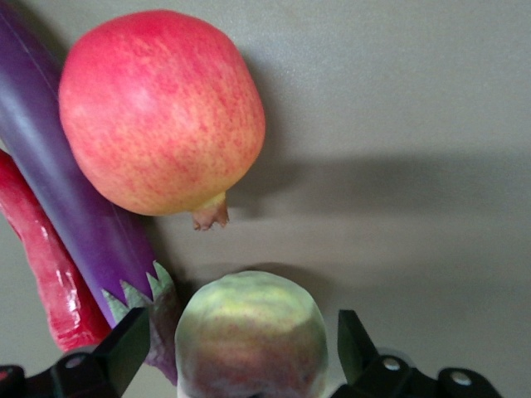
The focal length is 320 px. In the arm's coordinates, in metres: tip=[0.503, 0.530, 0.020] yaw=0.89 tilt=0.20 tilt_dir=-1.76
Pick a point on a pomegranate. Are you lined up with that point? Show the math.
Pomegranate: at (161, 109)
Spot straight below the gripper: (246, 317)
Offset right in the picture ≈ -0.012 m
Offset up in the picture ≈ 0.100 m
Picture right, in the arm's axes = (cos(yaw), sin(yaw)) = (cos(0.89), sin(0.89)) = (0.629, 0.777)
Picture up, in the arm's axes = (-sin(yaw), cos(yaw)) = (-0.777, 0.629)
Move = offset right × picture right + offset up × picture up = -0.012 × (0.629, 0.777) + 0.100 × (-0.777, 0.629) = (-0.085, 0.054) m
New position = tip + move = (0.503, 0.530) + (-0.085, 0.054) = (0.418, 0.584) m
Length of the move = √((-0.085)² + 0.054²) = 0.101 m
Lined up (within 0.02 m)? 0.101 ≥ 0.02, so no
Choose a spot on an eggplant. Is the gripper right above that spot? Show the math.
Eggplant: at (104, 236)
Spot straight below the gripper: (246, 317)
Offset right in the picture ≈ -0.067 m
Offset up in the picture ≈ 0.045 m
Picture right, in the arm's axes = (cos(yaw), sin(yaw)) = (cos(0.89), sin(0.89)) = (0.629, 0.777)
Picture up, in the arm's axes = (-sin(yaw), cos(yaw)) = (-0.777, 0.629)
Move = offset right × picture right + offset up × picture up = -0.067 × (0.629, 0.777) + 0.045 × (-0.777, 0.629) = (-0.077, -0.024) m
New position = tip + move = (0.503, 0.530) + (-0.077, -0.024) = (0.426, 0.506) m
Length of the move = √((-0.077)² + (-0.024)²) = 0.081 m
Lined up (within 0.02 m)? 0.081 ≥ 0.02, so no
